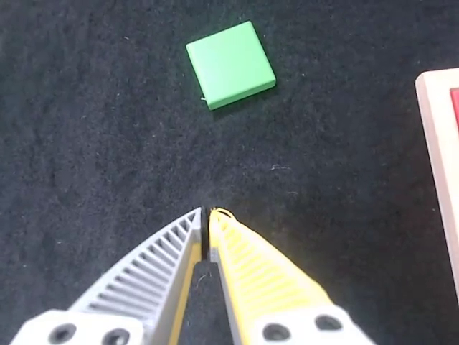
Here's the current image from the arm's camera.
Measured across, the green square at column 232, row 65 comes to 3.5 centimetres.
The picture puts the green square at column 232, row 65 at a depth of 15.8 centimetres.
